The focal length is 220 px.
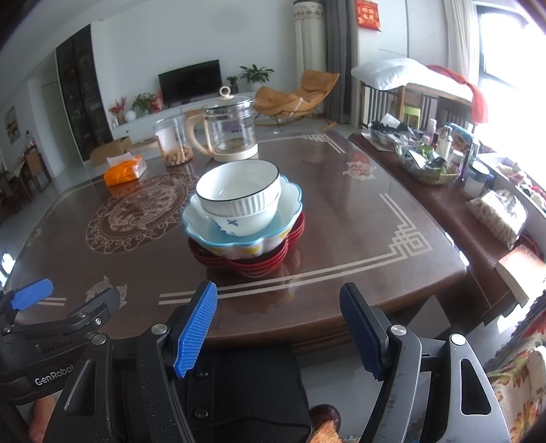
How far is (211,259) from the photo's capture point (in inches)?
11.38

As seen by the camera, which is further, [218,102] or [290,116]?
[290,116]

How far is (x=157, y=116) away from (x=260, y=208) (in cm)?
306.7

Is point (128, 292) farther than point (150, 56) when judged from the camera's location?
No

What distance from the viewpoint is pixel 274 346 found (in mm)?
262

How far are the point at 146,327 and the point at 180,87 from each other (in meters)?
3.110

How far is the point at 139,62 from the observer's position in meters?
2.050

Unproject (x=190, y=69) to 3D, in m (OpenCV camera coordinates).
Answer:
(-1.093, -2.023, 2.285)

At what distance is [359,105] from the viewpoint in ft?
6.975

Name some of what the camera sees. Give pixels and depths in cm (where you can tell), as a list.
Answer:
- glass kettle (231, 130)
- blue flower bowl (239, 223): 26.9 cm
- brown table (350, 223): 39.3 cm
- wavy blue dish (288, 204): 30.2 cm
- white ribbed bowl (239, 190): 31.4 cm
- snack jar (172, 142): 62.2 cm

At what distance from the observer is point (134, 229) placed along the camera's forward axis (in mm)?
431

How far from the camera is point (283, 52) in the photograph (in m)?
2.336

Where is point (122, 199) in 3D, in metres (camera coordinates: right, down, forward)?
(-0.441, -0.068, 0.542)

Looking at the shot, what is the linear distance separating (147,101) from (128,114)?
351mm

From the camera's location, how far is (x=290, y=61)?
2427mm

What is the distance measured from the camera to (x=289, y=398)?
20.6 cm

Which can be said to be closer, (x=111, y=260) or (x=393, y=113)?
(x=111, y=260)

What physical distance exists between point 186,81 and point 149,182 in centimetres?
262.8
